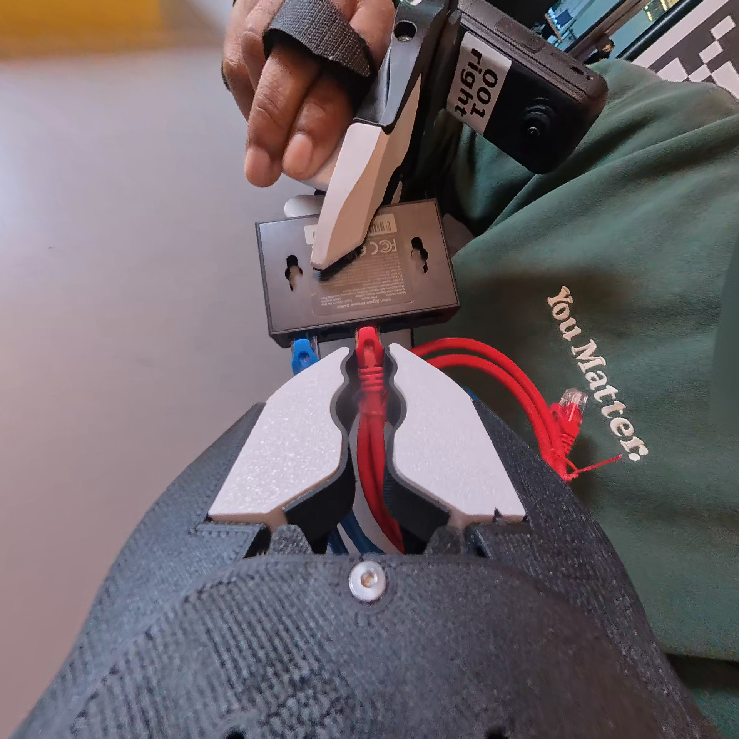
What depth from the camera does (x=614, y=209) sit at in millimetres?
228

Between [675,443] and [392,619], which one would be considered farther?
[675,443]

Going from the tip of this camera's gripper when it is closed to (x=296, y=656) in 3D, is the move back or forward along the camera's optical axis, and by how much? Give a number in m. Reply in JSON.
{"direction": "back", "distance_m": 0.102}

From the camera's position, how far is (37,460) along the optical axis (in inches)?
5.56

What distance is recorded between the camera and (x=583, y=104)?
15.0 cm

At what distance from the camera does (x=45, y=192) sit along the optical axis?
179mm

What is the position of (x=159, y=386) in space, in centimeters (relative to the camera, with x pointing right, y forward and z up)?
(-12.1, 17.9, -1.0)

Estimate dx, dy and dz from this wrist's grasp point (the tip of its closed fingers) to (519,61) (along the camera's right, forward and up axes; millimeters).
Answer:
(75, 10, 144)

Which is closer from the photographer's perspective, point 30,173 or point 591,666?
point 591,666

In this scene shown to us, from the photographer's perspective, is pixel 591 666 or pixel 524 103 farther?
pixel 524 103

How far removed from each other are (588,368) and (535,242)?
114 millimetres

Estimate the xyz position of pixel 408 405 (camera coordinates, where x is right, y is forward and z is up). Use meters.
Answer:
(0.012, 0.093, -0.011)

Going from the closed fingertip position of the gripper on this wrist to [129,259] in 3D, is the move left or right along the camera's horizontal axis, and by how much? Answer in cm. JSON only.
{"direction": "left", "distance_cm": 14.9}

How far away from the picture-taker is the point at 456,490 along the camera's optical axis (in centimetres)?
6.8

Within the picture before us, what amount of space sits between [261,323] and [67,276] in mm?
106

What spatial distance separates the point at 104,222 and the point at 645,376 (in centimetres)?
34.5

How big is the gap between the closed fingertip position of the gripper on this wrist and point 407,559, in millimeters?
101

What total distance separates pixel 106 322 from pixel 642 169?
36.5cm

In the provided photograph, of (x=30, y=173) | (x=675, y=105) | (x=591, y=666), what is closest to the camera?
(x=591, y=666)

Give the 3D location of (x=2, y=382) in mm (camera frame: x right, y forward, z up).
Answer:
(-170, 143, -6)

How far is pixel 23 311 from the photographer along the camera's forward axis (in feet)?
0.510

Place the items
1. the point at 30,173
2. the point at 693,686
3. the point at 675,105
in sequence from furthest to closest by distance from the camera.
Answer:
the point at 675,105 → the point at 30,173 → the point at 693,686

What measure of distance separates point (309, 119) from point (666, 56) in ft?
2.441

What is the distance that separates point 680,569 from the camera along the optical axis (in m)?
0.162

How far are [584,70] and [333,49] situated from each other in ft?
0.434

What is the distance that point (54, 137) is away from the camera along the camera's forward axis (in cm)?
19.1

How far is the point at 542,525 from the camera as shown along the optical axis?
0.062 metres
